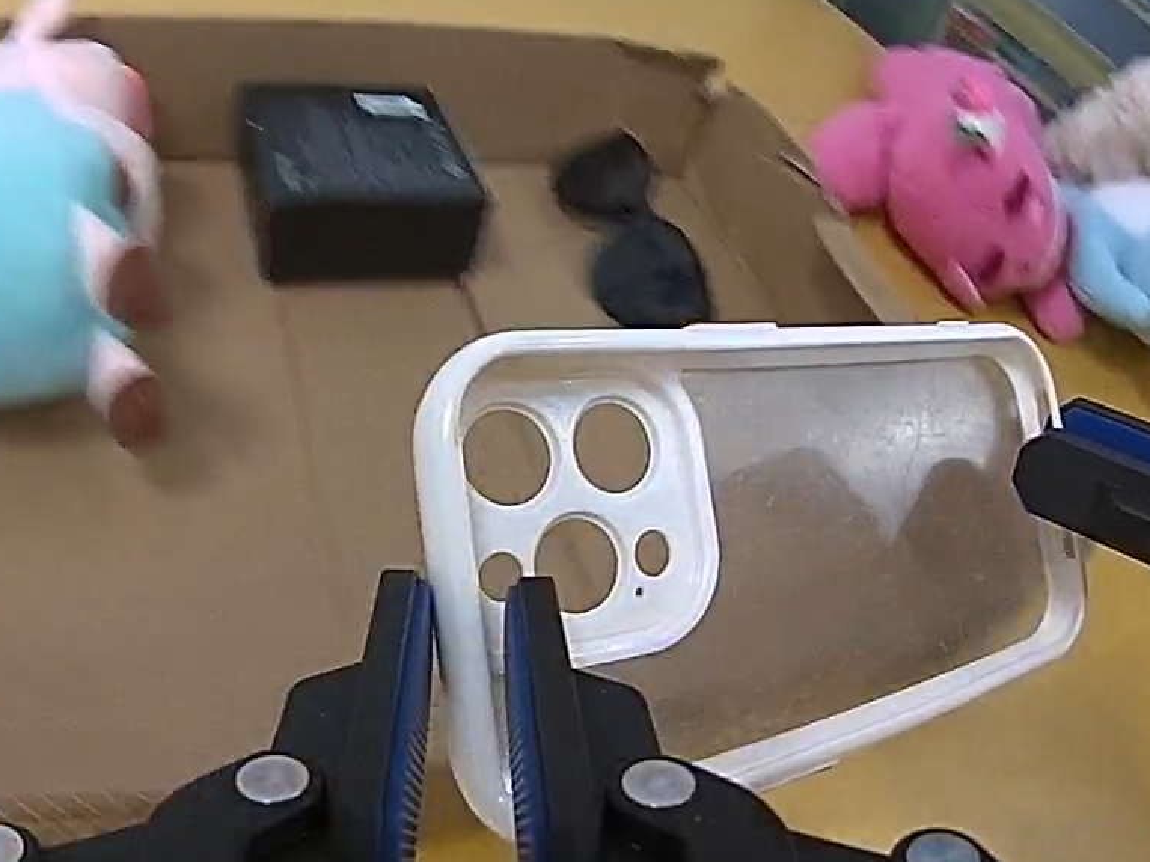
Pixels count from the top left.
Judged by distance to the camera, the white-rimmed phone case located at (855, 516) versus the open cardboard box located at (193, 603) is closer.
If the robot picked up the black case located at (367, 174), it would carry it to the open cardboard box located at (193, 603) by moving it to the left in the frame.
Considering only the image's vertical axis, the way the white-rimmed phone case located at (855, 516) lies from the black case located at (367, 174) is down.
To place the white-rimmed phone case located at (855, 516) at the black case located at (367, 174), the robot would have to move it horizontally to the left in the image.
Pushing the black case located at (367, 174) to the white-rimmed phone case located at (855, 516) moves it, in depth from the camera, closer
